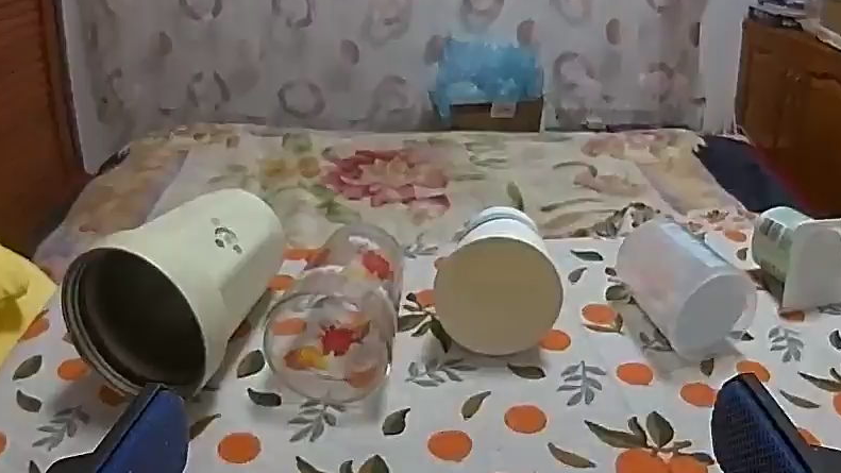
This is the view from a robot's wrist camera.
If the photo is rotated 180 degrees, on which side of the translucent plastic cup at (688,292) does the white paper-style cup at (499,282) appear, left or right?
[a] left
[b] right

[b] right

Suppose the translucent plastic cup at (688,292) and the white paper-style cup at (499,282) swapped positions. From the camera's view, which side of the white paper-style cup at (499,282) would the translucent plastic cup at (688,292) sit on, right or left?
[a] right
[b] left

[b] left

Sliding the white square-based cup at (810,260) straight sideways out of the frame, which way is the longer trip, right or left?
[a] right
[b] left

[b] left

